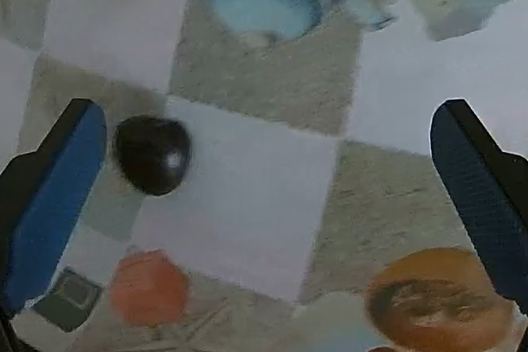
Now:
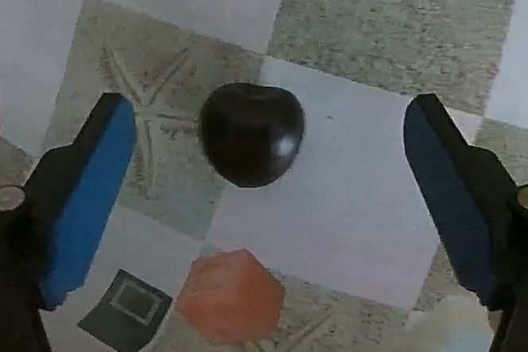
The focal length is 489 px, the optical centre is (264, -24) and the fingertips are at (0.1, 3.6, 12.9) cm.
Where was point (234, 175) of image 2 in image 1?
[142, 187]
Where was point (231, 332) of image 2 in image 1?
[148, 316]
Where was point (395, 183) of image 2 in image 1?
[271, 195]
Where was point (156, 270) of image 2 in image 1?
[91, 266]
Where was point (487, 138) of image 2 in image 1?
[347, 156]
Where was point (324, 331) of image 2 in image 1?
[222, 318]
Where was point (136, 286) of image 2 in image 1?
[76, 279]
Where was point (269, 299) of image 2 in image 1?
[178, 290]
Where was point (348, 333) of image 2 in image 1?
[242, 320]
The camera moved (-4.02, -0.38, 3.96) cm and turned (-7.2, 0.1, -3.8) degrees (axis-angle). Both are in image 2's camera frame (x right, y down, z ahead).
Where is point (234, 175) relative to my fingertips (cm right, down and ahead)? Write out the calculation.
Same point in image 1: (142, 187)
Lens distortion: too large to triangulate
Estimated depth ≈ 12.4 cm
Right of the camera ≈ -0.8 cm
Down from the camera ≈ 5.4 cm
From the fingertips = (right, down, depth) − fingertips = (-0.8, 5.4, 12.4) − (0.1, 3.6, 12.9) = (-0.9, 1.8, -0.5) cm
If I closed now, would that point be between the fingertips? maybe
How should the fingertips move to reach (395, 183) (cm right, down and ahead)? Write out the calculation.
Same point in image 1: (271, 195)
Lens distortion: too large to triangulate
Estimated depth ≈ 13.1 cm
Right of the camera ≈ 3.9 cm
Down from the camera ≈ 6.1 cm
From the fingertips = (right, down, depth) − fingertips = (3.9, 6.1, 13.1) − (0.1, 3.6, 12.9) = (3.8, 2.5, 0.2) cm
If I closed now, would that point be between the fingertips? no
